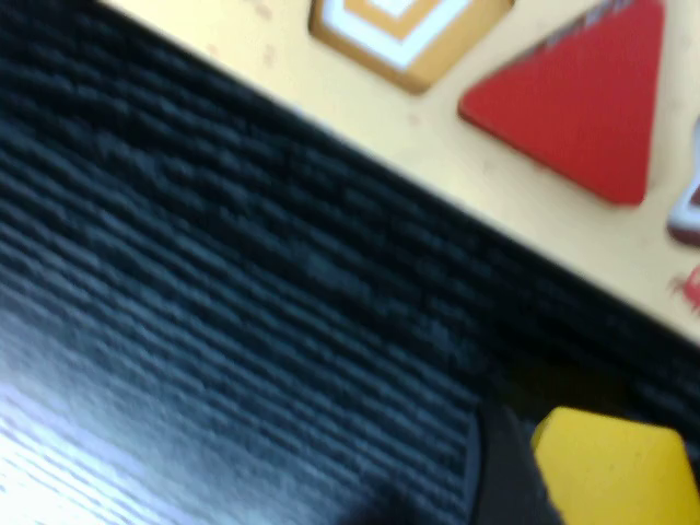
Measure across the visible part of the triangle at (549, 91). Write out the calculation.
True size ≈ 3.3 cm
Endpoints: (479, 84), (656, 104)
Apparent size = √((656 − 479)² + (104 − 84)²) = 178 px
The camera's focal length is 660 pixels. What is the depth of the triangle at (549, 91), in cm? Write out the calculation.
Distance = focal length × true size ÷ apparent size = 660 × 3.3 ÷ 178 = 12.2 cm
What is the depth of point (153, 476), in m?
0.15
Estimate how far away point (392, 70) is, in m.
0.13
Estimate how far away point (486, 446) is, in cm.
9.4
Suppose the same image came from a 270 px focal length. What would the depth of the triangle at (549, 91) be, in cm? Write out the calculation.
Distance = focal length × true size ÷ apparent size = 270 × 3.3 ÷ 178 = 5.0 cm
